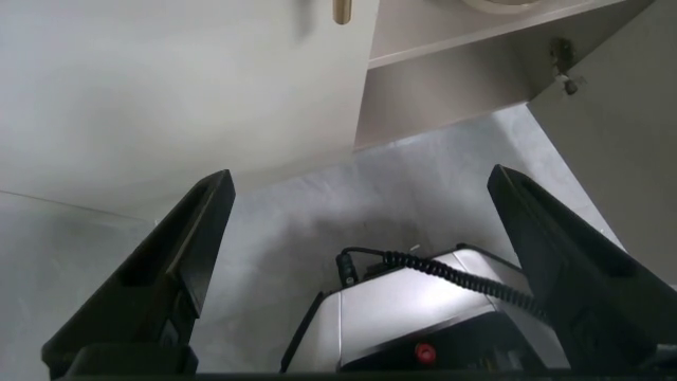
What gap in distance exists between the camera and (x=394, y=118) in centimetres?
62.7

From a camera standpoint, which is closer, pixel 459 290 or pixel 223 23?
pixel 223 23

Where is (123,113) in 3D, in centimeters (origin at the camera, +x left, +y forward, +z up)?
(17.0, 27.5, 6.4)

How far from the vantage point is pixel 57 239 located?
1.448 feet

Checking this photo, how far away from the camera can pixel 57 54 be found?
0.645ft

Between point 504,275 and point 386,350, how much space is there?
202 mm

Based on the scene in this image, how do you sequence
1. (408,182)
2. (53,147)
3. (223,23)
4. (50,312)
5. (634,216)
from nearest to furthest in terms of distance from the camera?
(223,23)
(53,147)
(50,312)
(634,216)
(408,182)

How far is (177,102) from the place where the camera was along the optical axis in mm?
281

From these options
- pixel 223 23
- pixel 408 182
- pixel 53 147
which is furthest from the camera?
pixel 408 182

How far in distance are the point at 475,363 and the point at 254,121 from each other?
0.43 m

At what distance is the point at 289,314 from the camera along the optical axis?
2.302 feet

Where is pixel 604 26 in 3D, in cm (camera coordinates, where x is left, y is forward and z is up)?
(-39.5, 49.8, 24.4)

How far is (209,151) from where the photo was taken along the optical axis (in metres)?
0.41

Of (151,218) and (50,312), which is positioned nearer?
(50,312)

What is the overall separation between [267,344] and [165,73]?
23.37 inches

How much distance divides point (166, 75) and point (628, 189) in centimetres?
68.9

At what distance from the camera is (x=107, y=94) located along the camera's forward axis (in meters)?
0.25

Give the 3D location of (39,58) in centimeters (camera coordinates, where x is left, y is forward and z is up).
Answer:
(16.8, 19.5, 7.7)

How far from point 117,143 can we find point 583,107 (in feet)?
2.24

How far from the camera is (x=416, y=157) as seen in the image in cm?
77.2

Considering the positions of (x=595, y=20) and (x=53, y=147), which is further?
(x=595, y=20)

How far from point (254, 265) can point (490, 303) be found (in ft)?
1.47

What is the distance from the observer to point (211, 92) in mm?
283
